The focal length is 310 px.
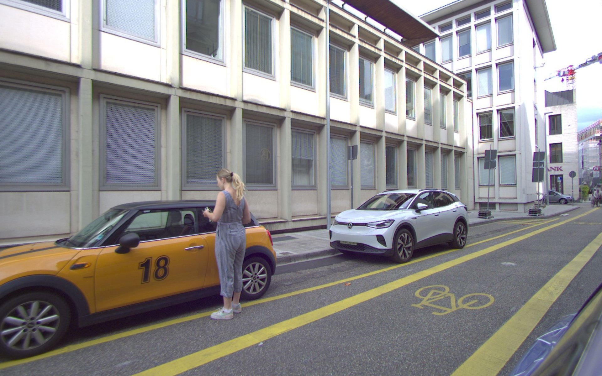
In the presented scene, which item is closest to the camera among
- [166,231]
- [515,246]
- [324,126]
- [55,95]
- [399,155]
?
[166,231]

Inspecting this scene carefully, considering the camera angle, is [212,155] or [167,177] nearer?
[167,177]

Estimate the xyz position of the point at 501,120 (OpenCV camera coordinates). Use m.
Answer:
(17.32, -5.19, 26.31)

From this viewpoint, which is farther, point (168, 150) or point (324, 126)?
point (324, 126)

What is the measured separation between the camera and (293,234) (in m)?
10.1

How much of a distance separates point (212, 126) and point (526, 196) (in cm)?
2148

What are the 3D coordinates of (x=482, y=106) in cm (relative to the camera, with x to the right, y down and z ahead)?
(1369, -558, 2298)

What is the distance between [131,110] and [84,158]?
5.56ft

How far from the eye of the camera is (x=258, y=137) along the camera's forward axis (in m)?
10.8

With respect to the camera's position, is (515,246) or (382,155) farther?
(382,155)

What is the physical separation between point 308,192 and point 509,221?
11185 millimetres

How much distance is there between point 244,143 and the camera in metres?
9.97

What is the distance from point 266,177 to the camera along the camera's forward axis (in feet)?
36.6

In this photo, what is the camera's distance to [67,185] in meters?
6.99

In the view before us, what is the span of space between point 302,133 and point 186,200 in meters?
8.31

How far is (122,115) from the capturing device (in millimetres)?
7726

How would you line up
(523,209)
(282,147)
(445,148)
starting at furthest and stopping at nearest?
1. (523,209)
2. (445,148)
3. (282,147)

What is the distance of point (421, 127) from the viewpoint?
1728cm

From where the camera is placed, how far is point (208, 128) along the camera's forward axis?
32.1 ft

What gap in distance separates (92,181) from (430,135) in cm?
1705

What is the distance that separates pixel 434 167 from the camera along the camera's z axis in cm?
1879

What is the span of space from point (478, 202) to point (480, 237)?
1472 cm

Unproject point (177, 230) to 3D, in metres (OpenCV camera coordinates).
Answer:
(-1.84, 0.69, 4.81)
